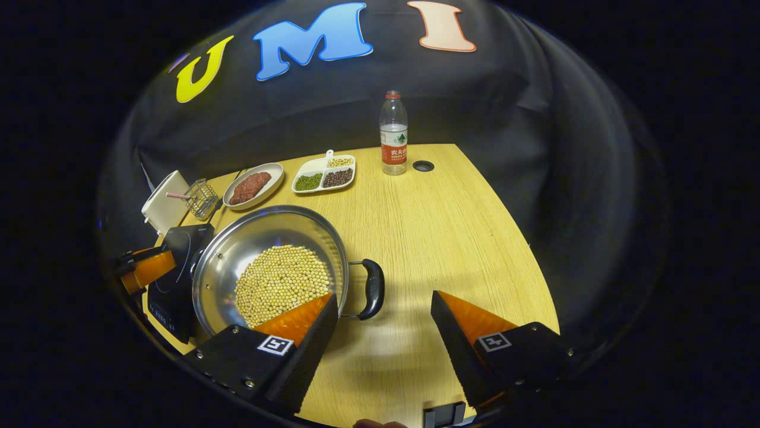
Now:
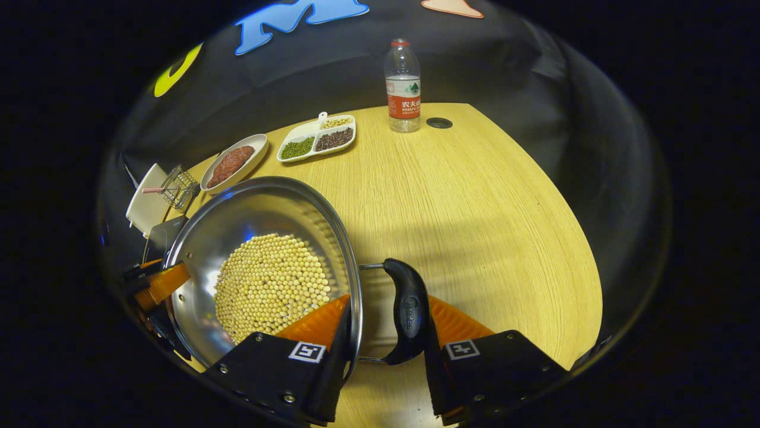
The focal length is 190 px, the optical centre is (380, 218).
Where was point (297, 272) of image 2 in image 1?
[306, 271]
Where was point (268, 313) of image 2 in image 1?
[281, 299]
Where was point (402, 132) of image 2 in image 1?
[391, 174]
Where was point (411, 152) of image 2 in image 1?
[395, 193]
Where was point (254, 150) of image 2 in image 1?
[271, 176]
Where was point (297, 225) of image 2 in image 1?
[308, 239]
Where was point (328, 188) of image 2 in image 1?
[330, 218]
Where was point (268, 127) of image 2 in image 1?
[283, 156]
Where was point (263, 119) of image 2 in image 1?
[280, 149]
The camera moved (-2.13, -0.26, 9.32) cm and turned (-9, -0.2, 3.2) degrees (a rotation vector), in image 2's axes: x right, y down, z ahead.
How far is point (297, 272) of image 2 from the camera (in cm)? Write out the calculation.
Same point in image 1: (306, 271)
Lens distortion: too large to triangulate
Estimated depth ≈ 17.8 cm
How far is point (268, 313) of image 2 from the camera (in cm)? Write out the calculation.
Same point in image 1: (281, 299)
Lens distortion: too large to triangulate
Estimated depth ≈ 14.9 cm
